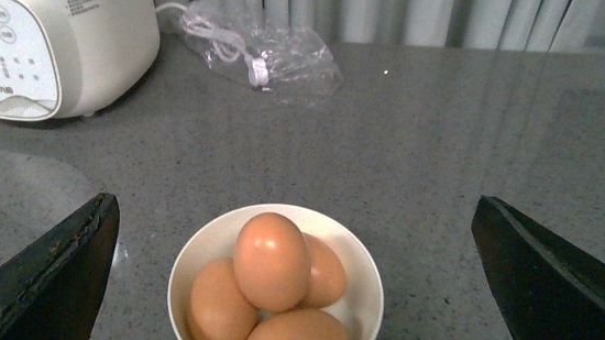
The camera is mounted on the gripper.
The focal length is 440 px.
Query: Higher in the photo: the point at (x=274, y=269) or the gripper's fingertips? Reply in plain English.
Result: The gripper's fingertips are higher in the photo.
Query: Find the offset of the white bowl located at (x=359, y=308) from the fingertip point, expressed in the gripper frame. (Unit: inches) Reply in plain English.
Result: The three-part move needed to put the fingertips on the white bowl is 2.1 inches right, 6.2 inches down and 3.4 inches forward.
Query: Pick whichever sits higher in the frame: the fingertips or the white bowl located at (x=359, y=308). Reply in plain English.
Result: The fingertips are higher in the frame.
